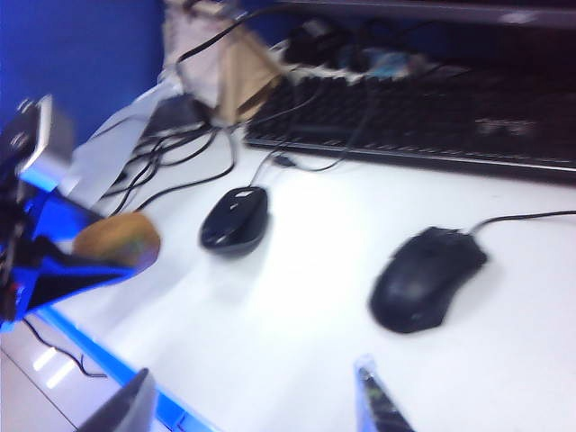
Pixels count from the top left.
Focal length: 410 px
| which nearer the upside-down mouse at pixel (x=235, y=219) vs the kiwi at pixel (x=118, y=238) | kiwi |
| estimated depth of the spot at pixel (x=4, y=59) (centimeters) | 51.4 |
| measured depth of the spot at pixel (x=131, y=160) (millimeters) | 602 |
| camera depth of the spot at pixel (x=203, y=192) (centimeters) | 52.5 |
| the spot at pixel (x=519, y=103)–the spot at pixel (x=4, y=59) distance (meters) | 0.623 |
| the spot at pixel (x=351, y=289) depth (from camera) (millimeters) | 382 |
